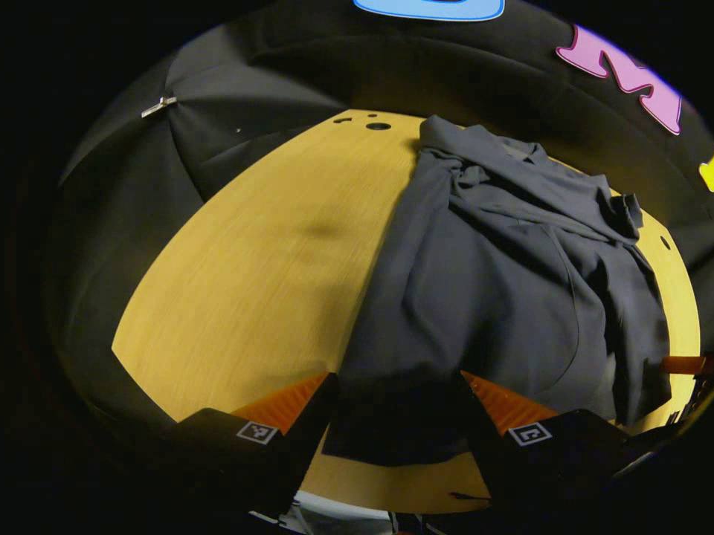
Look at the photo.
1. What is the depth value of the spot at [516, 299]?
6 inches
2. What is the depth value of the spot at [435, 151]?
11 inches
3. What is the depth value of the spot at [455, 122]?
17 inches
4. What is the depth value of the spot at [365, 403]?
5 inches
5. What is the depth value of the spot at [494, 232]?
8 inches
